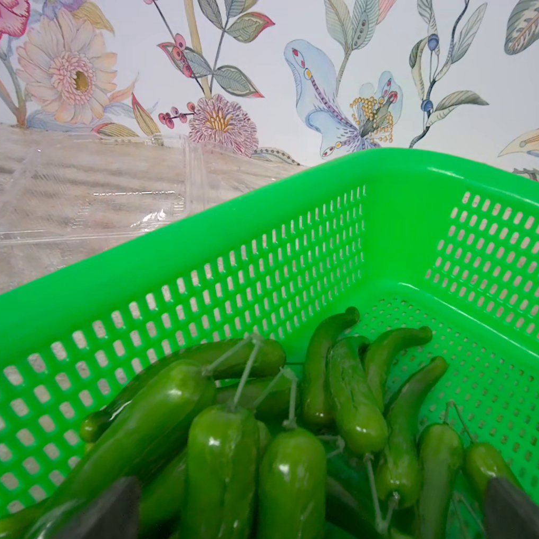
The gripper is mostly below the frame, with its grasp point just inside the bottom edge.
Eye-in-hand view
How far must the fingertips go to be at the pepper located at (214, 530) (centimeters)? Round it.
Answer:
approx. 3 cm
